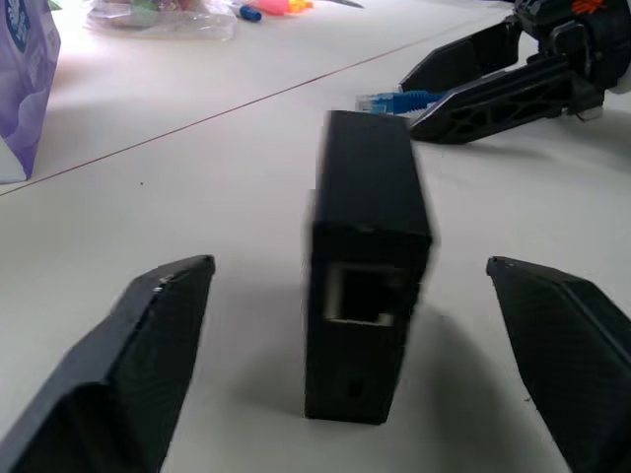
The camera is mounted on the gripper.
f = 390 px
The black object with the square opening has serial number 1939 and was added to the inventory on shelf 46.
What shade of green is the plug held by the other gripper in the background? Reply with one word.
Blue
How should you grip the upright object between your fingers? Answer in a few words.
Squeeze its sides gently and evenly.
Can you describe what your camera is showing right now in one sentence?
A black box-shaped object with a square opening stands on a white surface between my gripper's fingers, while another black gripper behind it holds a blue cable connector.
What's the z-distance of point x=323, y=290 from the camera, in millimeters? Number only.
73
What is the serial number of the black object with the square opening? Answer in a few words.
Serial number 1939
